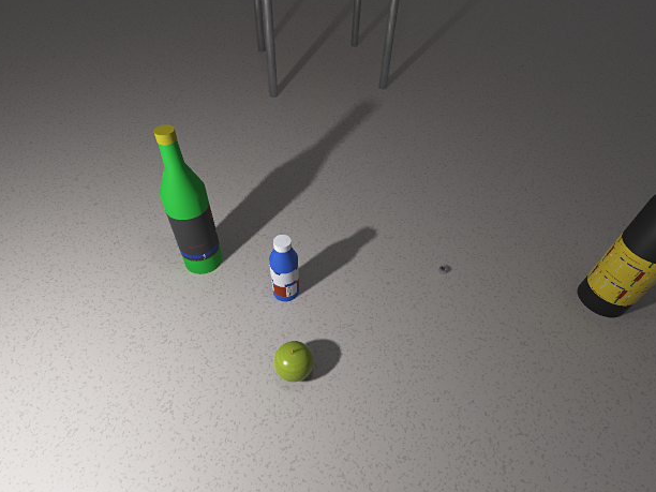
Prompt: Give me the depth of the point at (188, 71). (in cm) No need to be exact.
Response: 141 cm

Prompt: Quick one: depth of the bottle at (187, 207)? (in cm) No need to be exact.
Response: 66 cm

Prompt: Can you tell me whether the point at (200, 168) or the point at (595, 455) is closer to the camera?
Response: The point at (595, 455)

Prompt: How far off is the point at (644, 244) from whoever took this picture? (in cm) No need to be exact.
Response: 63 cm

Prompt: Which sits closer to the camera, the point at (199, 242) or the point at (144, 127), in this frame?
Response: The point at (199, 242)

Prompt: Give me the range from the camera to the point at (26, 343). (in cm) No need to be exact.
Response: 67 cm

